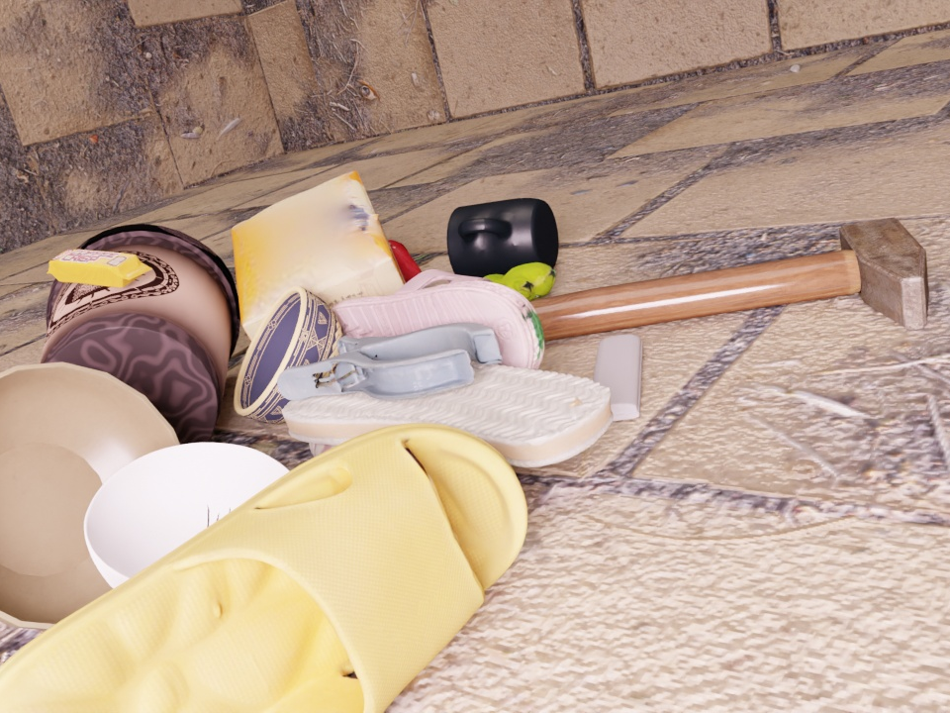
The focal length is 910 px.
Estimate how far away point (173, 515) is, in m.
0.47
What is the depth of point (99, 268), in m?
0.69
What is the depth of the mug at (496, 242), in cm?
93.5
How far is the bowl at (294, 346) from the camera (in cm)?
73.4
